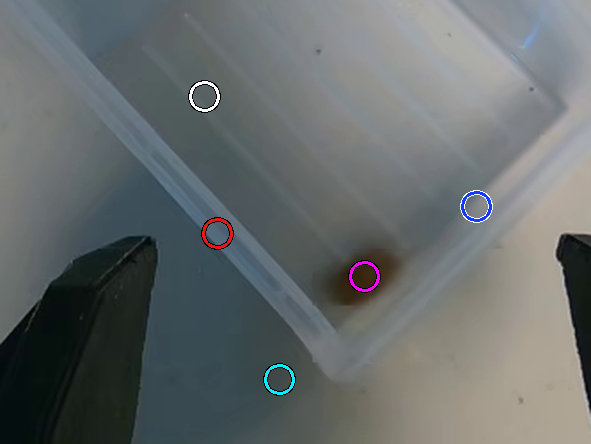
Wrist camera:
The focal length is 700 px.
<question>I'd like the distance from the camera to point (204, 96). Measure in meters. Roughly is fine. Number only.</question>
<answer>0.18</answer>
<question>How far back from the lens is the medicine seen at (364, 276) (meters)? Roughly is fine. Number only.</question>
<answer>0.17</answer>
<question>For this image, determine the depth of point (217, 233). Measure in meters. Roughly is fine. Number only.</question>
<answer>0.16</answer>
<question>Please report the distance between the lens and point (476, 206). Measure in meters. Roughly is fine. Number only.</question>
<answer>0.17</answer>
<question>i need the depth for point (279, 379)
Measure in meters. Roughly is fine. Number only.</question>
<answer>0.16</answer>
